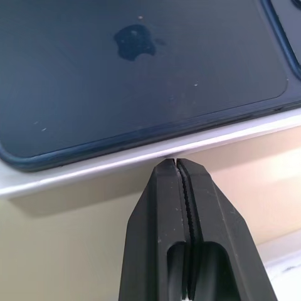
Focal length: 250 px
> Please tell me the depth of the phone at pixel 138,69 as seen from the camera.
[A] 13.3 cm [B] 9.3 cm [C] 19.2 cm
[B]
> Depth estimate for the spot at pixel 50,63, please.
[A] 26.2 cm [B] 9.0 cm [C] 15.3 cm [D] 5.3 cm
[B]
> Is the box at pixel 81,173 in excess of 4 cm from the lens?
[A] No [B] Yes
[B]
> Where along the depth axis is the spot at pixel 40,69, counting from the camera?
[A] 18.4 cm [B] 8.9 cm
[B]
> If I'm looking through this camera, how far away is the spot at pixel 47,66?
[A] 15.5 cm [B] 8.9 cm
[B]
